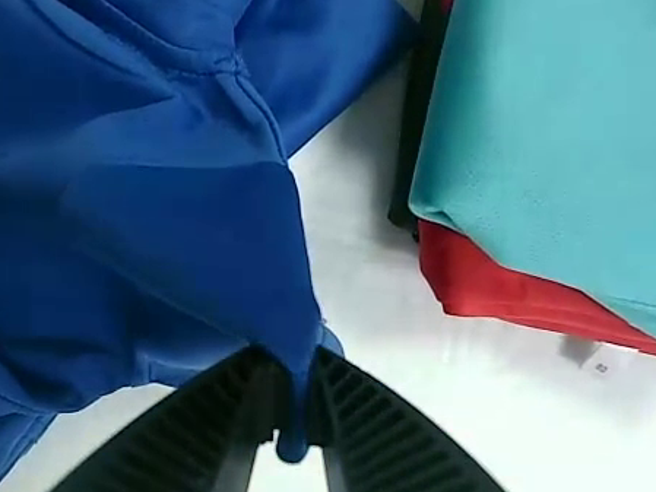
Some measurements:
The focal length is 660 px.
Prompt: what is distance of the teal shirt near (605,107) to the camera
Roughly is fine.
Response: 20 cm

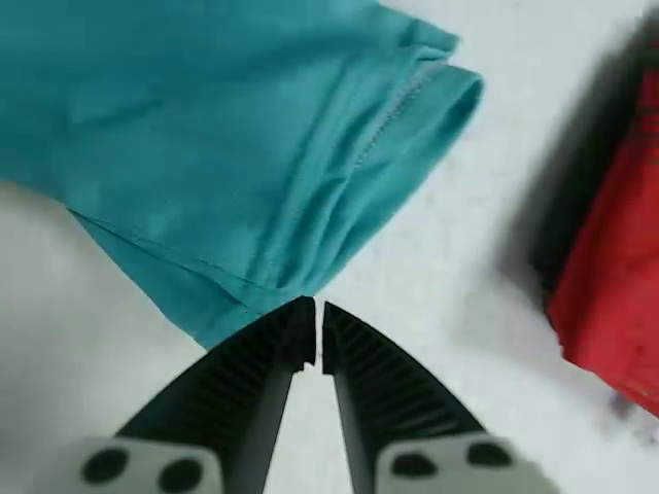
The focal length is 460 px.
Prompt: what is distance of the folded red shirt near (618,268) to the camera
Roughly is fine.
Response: 17 cm

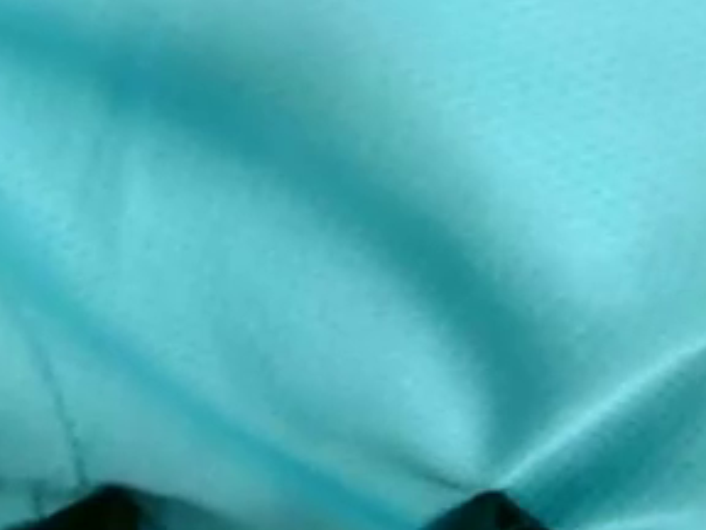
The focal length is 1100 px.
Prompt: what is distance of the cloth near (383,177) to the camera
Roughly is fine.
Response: 11 cm

